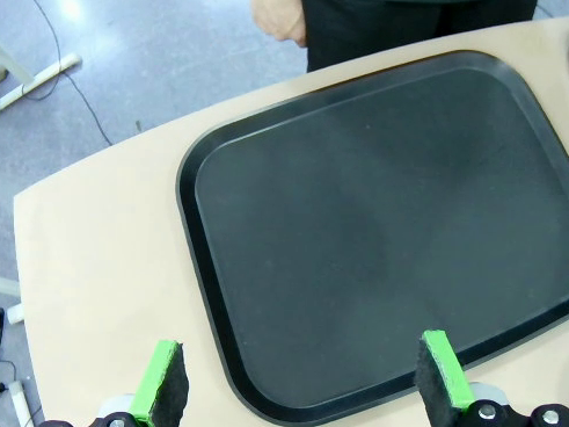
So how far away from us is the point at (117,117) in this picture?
Estimated at 146.9 cm.
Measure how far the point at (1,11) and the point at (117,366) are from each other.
It's about 255.3 cm.
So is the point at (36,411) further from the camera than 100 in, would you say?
no
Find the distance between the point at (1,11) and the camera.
187.1 cm from the camera.
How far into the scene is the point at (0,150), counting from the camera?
Depth: 153.4 cm.
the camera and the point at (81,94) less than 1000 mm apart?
no
